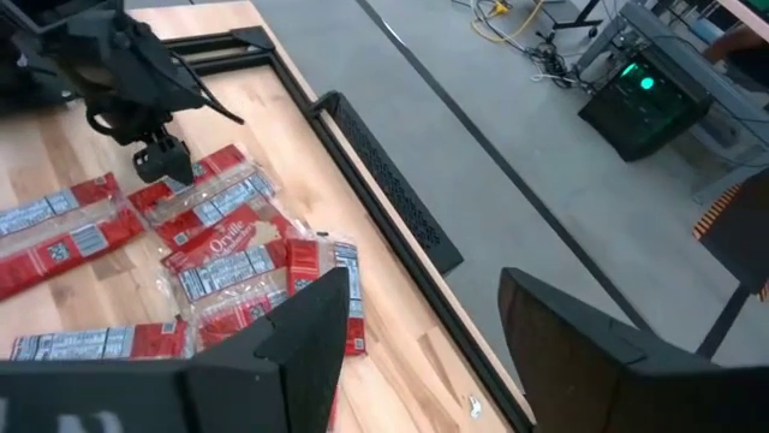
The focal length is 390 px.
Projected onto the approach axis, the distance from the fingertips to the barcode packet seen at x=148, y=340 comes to 24.9 cm.
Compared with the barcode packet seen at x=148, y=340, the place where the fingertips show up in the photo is higher.
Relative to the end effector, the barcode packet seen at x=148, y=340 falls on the left.
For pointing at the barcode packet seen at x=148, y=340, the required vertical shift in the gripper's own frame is down.
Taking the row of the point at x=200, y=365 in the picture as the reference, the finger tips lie above it.
